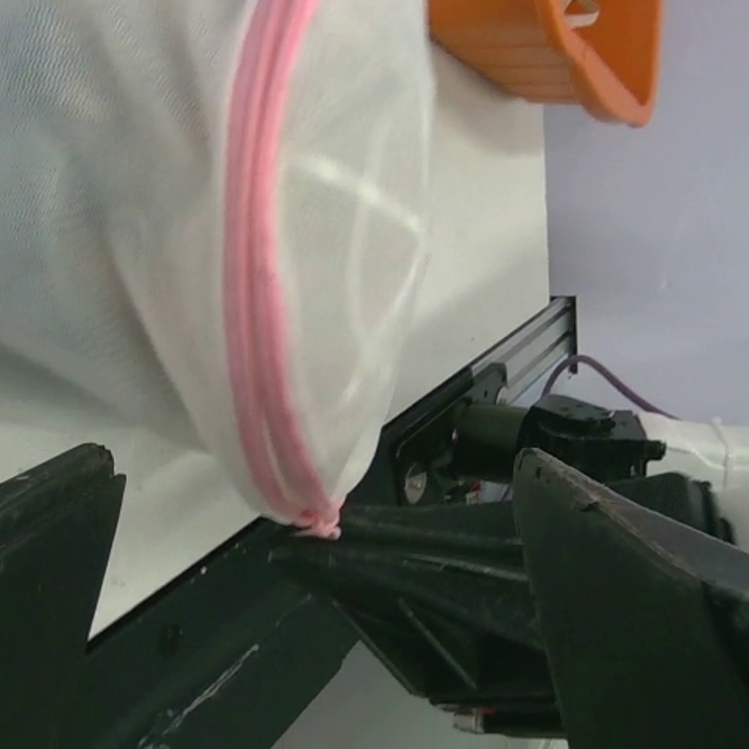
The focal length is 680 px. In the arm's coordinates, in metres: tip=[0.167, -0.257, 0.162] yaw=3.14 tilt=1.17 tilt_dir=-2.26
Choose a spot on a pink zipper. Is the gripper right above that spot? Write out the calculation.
Pink zipper: at (276, 451)
Going straight down, the gripper lands at: (265, 452)
Gap right in the image ~ 0.001 m
Gap up in the image ~ 0.001 m
Image right, in the arm's axes = (cos(yaw), sin(yaw)) = (cos(3.14), sin(3.14)) = (-1.000, 0.002)
Image up, in the arm's axes = (-sin(yaw), cos(yaw)) = (-0.002, -1.000)
Move = gap right * image right + gap up * image up = 0.001 * (-1.000, 0.002) + 0.001 * (-0.002, -1.000) = (-0.001, -0.001) m
Goal = tip + move = (0.167, -0.257) + (-0.001, -0.001) = (0.166, -0.258) m
Length of the move = sqrt((-0.001)**2 + (-0.001)**2) = 0.001 m
Lined up (within 0.02 m)? 0.001 < 0.02, so yes
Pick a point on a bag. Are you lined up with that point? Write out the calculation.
Bag: at (130, 167)
Going straight down, the gripper lands at: (265, 452)
Gap right in the image ~ -0.020 m
Gap up in the image ~ 0.064 m
Image right, in the arm's axes = (cos(yaw), sin(yaw)) = (cos(3.14), sin(3.14)) = (-1.000, 0.002)
Image up, in the arm's axes = (-sin(yaw), cos(yaw)) = (-0.002, -1.000)
Move = gap right * image right + gap up * image up = -0.020 * (-1.000, 0.002) + 0.064 * (-0.002, -1.000) = (0.020, -0.064) m
Goal = tip + move = (0.167, -0.257) + (0.020, -0.064) = (0.187, -0.321) m
Length of the move = sqrt(0.020**2 + (-0.064)**2) = 0.067 m
Lined up (within 0.02 m)? 0.067 >= 0.02, so no
